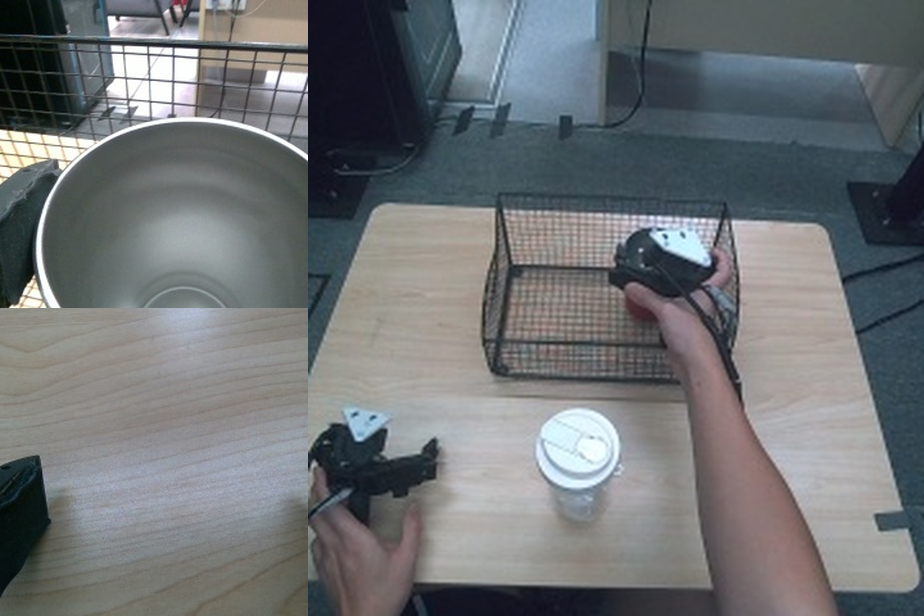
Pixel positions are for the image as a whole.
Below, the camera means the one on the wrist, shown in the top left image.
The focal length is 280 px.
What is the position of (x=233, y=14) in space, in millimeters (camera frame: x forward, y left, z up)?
(1213, -349, 614)

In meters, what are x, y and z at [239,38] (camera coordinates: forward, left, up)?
(1.278, -0.397, 0.539)

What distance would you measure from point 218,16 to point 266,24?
0.216 m

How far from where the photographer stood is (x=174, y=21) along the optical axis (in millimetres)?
3365

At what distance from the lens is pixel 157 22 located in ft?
10.970

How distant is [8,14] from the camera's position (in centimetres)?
111.1

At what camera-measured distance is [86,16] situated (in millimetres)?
1551

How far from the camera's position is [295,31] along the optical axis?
122.0cm

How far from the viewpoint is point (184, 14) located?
3.372 metres

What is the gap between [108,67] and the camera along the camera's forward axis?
191.5 centimetres

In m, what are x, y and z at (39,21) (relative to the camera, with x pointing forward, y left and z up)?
(1.140, 0.465, 0.540)

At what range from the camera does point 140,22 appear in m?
3.369

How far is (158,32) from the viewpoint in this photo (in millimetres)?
3054
